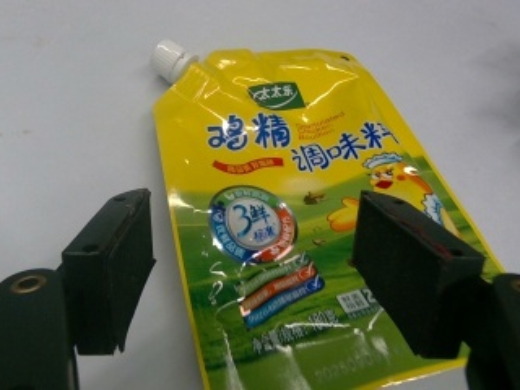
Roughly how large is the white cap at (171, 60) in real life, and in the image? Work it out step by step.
Physical span ≈ 2.0 cm
Opposite edges: (162, 75), (181, 46)
Span in the image = √((181 - 162)² + (75 - 46)²) = 35 px
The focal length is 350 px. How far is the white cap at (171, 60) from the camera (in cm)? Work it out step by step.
Distance = focal length · physical span / span in the image = 350 · 2.0 / 35 = 20.0 cm
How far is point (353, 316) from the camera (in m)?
0.129
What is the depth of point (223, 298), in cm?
14.0
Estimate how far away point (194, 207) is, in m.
0.158
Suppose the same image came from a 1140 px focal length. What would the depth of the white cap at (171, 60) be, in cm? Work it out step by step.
Distance = focal length · physical span / span in the image = 1140 · 2.0 / 35 = 65.1 cm
